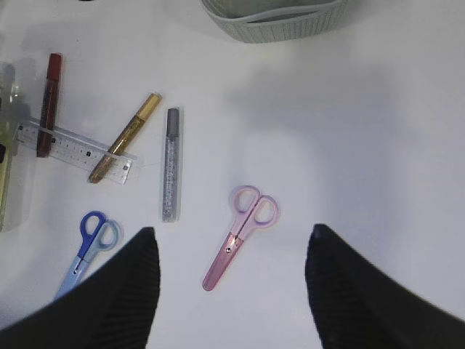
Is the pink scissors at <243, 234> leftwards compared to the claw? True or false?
False
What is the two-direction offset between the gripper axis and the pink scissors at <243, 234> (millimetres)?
right 18, down 159
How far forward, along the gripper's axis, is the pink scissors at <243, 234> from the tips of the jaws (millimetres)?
219
